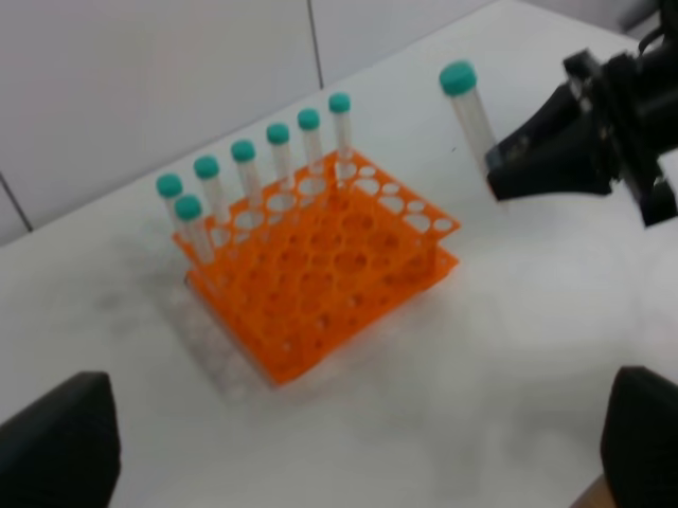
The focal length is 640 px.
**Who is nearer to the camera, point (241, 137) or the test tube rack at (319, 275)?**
the test tube rack at (319, 275)

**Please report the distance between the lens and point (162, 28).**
68.3 cm

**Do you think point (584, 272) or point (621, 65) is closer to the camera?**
point (621, 65)

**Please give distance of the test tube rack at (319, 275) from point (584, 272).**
23.2 cm

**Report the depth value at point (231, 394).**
49.8 cm

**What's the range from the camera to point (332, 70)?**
87.4 cm

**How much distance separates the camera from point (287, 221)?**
58.5 cm

